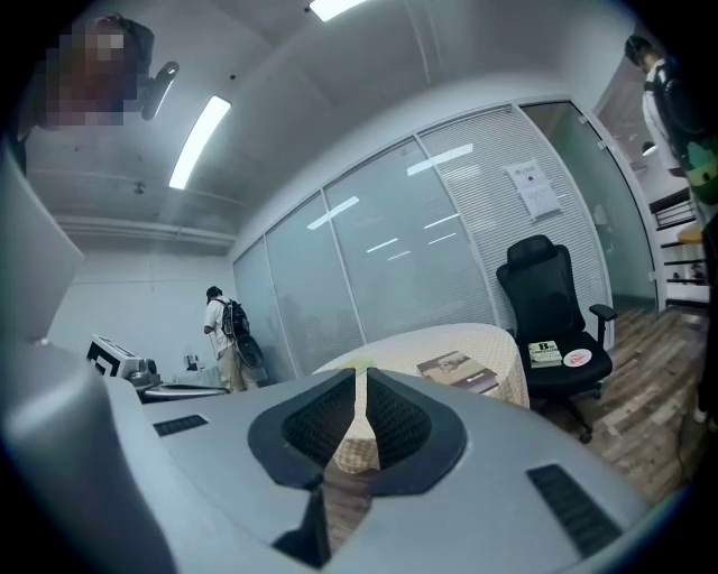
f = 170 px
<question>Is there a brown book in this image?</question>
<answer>yes</answer>
